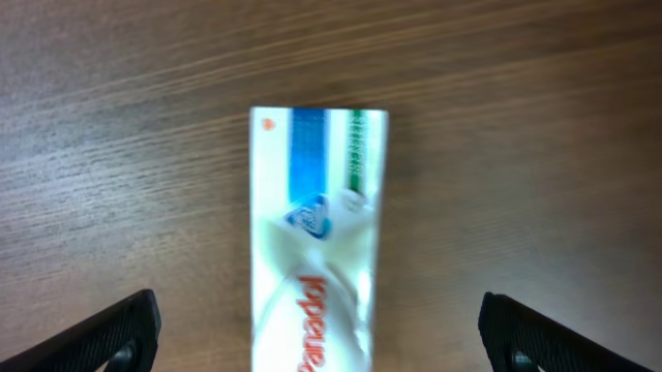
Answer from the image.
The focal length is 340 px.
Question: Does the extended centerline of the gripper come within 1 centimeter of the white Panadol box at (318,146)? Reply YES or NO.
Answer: NO

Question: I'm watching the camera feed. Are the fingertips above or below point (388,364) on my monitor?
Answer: The fingertips appear above point (388,364) in the camera image.

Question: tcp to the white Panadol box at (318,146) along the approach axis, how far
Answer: The white Panadol box at (318,146): 50 millimeters.

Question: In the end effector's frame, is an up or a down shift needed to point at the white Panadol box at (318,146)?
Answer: It's up in the gripper's frame.

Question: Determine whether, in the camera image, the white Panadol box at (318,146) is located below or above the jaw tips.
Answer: The white Panadol box at (318,146) appears above the jaw tips in the camera image.

